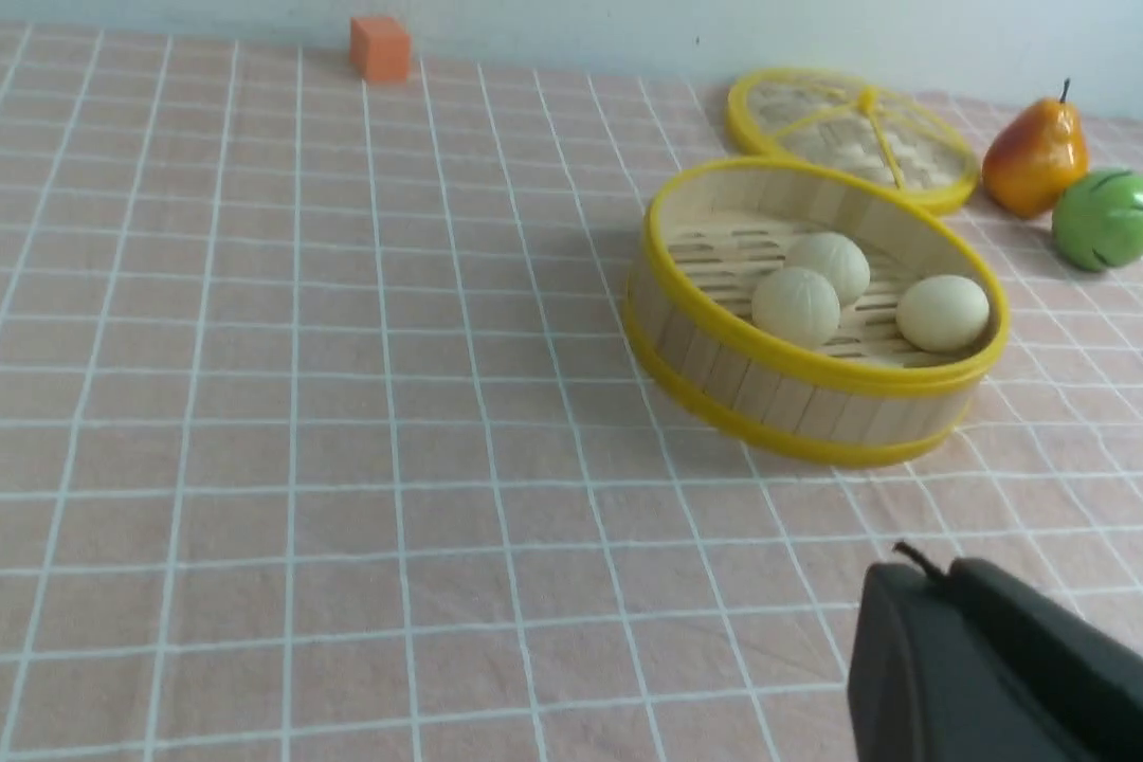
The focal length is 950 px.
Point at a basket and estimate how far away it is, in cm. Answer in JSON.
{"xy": [855, 403], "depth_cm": 50.1}
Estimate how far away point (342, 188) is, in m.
0.647
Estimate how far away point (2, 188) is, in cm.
56.7
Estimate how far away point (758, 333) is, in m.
0.494
